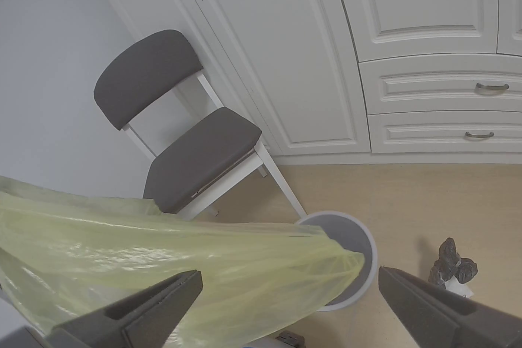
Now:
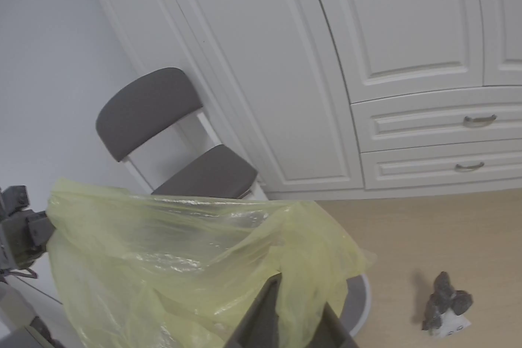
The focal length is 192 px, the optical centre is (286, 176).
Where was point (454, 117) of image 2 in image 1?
[465, 83]
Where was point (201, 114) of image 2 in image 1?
[201, 76]
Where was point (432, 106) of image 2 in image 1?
[444, 69]
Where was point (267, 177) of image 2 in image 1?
[272, 140]
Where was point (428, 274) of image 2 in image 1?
[434, 241]
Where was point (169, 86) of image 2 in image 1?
[168, 49]
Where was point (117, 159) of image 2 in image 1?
[118, 128]
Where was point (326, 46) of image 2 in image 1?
[333, 1]
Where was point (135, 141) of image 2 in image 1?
[135, 107]
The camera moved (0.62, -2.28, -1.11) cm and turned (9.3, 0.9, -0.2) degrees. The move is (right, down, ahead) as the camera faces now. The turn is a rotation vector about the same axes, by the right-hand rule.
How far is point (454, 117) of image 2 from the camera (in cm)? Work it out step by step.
Match in image 1: (465, 83)
Lens distortion: too large to triangulate
Depth ≈ 44.3 cm
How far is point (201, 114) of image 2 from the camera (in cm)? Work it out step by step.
Match in image 1: (201, 76)
Lens distortion: too large to triangulate
Depth ≈ 67.8 cm
